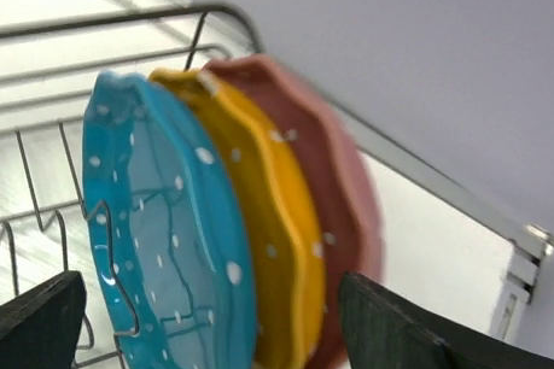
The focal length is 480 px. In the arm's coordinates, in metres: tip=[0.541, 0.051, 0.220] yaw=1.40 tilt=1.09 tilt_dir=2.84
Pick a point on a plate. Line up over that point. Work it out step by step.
Plate: at (179, 250)
Going straight down, the gripper lands at: (155, 299)
Gap right in the picture ≈ 0.005 m
Gap up in the picture ≈ 0.021 m
Picture right, in the arm's axes = (cos(yaw), sin(yaw)) = (cos(1.40), sin(1.40)) = (0.170, 0.985)
Picture up, in the arm's axes = (-sin(yaw), cos(yaw)) = (-0.985, 0.170)
Move = gap right * picture right + gap up * picture up = 0.005 * (0.170, 0.985) + 0.021 * (-0.985, 0.170) = (-0.020, 0.008) m
Target = tip + move = (0.541, 0.051) + (-0.020, 0.008) = (0.521, 0.059) m
Distance to move = sqrt((-0.020)^2 + 0.008^2) = 0.022 m
Lined up before the move (within 0.02 m)? 0.022 >= 0.02, so no
